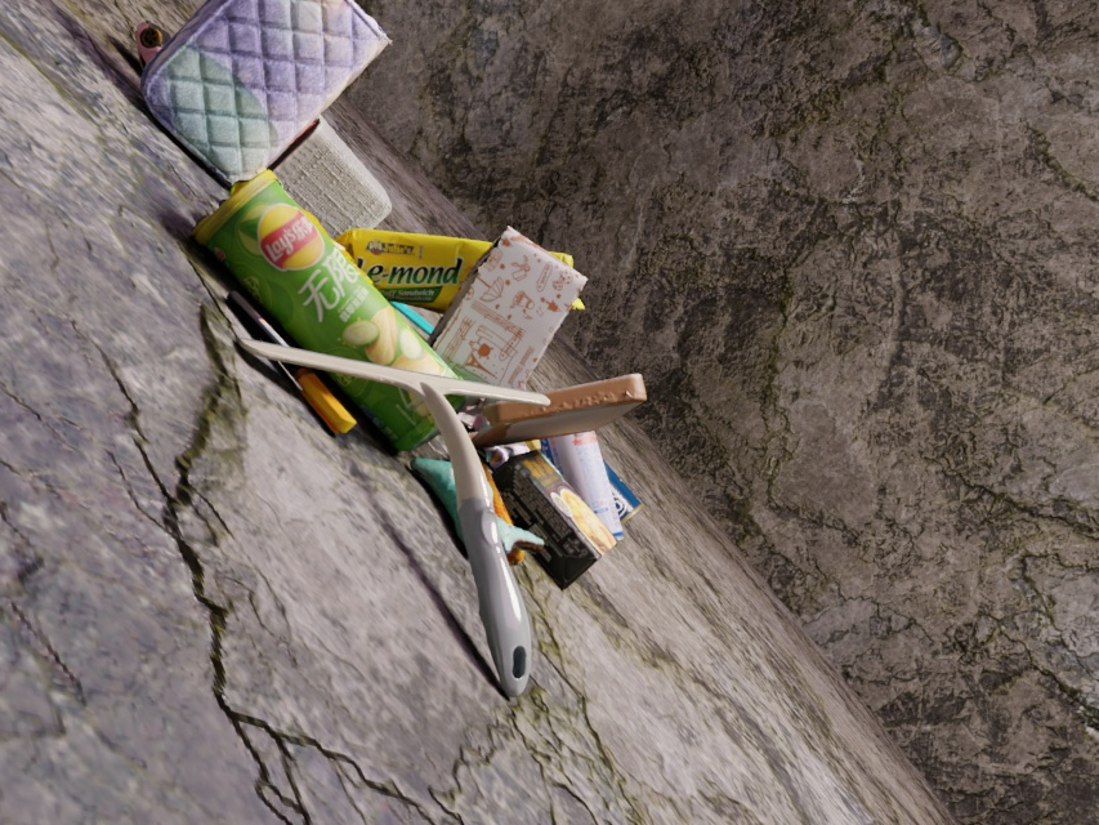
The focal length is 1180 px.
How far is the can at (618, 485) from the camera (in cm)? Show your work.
Endpoints: (541, 441), (634, 516)
True size ≈ 12.0 cm
Size in pixels = √((634 - 541)² + (516 - 441)²) = 119 px
Distance from the camera = focal length · true size / size in pixels = 1180 · 12.0 / 119 = 119.0 cm
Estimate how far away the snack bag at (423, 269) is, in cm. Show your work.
Endpoints: (336, 239), (484, 255)
True size ≈ 14.4 cm
Size in pixels = √((484 - 336)² + (255 - 239)²) = 149 px
Distance from the camera = focal length · true size / size in pixels = 1180 · 14.4 / 149 = 114.0 cm
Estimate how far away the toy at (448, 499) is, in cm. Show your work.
Endpoints: (410, 463), (513, 549)
True size ≈ 9.6 cm
Size in pixels = √((513 - 410)² + (549 - 463)²) = 134 px
Distance from the camera = focal length · true size / size in pixels = 1180 · 9.6 / 134 = 84.5 cm
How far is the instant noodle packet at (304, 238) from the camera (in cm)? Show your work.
Endpoints: (265, 184), (362, 279)
True size ≈ 11.7 cm
Size in pixels = √((362 - 265)² + (279 - 184)²) = 136 px
Distance from the camera = focal length · true size / size in pixels = 1180 · 11.7 / 136 = 101.5 cm
